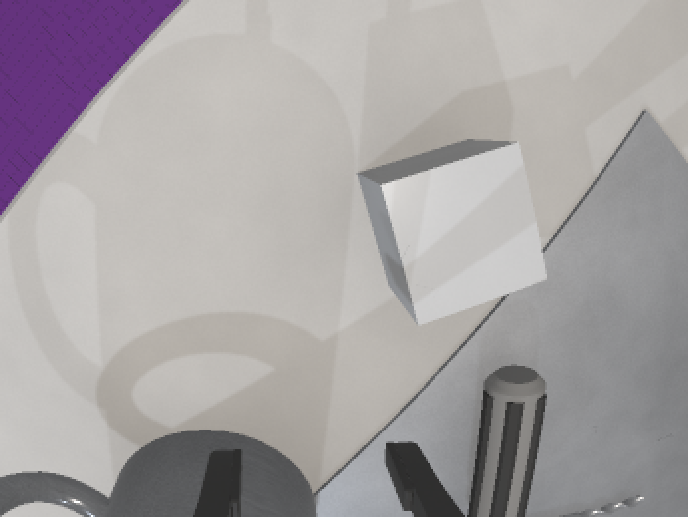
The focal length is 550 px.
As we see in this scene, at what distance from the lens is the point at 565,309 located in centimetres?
18.0

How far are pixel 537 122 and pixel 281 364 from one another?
112 mm

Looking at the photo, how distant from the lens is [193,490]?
140 millimetres

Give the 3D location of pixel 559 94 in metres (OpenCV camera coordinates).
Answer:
(0.071, -0.051, 0.165)

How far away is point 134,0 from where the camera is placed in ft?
3.031

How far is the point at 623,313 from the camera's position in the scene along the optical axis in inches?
7.24

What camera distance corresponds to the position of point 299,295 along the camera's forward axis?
0.553 feet

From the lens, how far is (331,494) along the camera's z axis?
0.185 meters

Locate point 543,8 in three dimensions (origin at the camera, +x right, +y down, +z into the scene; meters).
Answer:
(0.066, -0.078, 0.158)

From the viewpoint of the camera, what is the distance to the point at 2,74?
3.008 feet

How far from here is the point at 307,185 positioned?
161 millimetres

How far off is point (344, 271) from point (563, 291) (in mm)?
75

